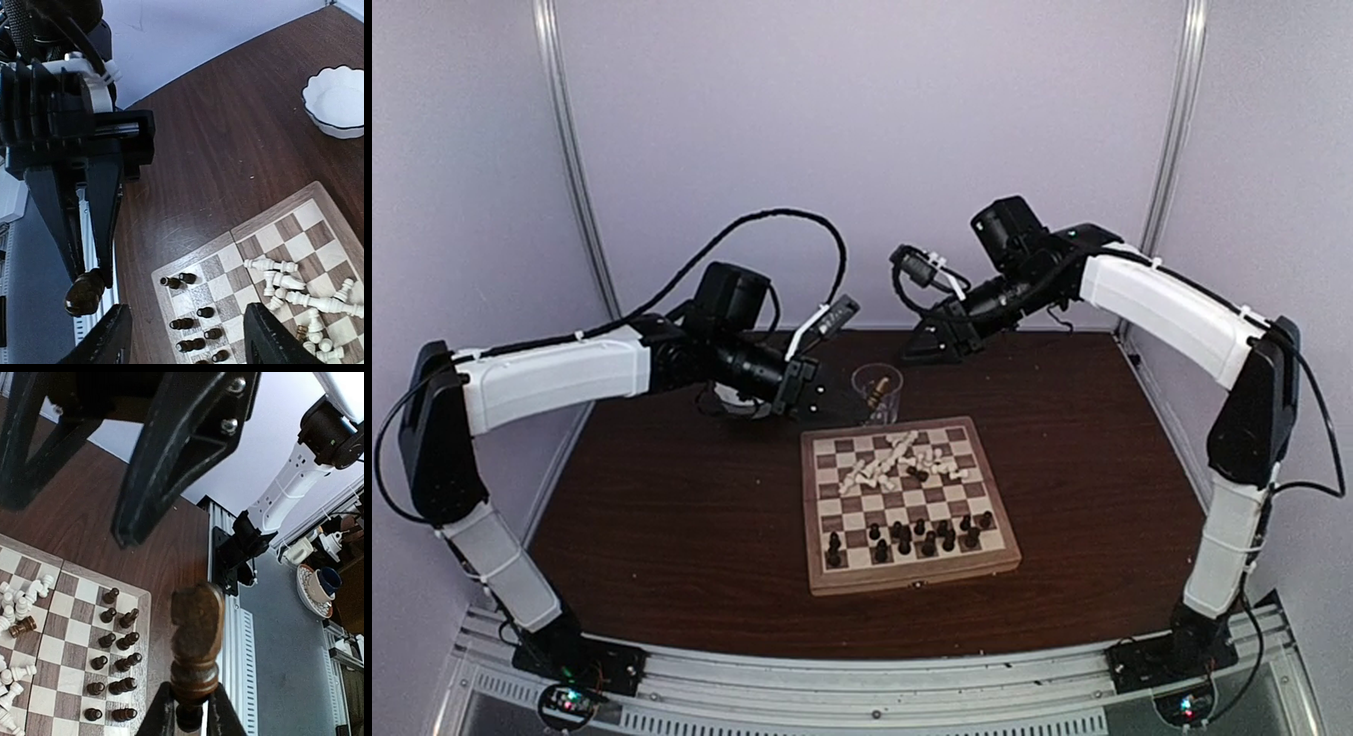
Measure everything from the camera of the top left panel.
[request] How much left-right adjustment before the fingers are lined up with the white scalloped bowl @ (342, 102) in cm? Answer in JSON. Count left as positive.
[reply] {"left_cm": -26.7}
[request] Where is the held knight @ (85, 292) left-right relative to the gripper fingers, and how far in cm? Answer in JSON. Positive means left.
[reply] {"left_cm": 4.8}
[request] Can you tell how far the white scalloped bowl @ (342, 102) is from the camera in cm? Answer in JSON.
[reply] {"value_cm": 36.5}
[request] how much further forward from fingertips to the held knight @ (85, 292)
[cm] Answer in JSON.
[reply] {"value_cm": 1.5}
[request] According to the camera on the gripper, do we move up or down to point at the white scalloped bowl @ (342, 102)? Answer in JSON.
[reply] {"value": "up"}
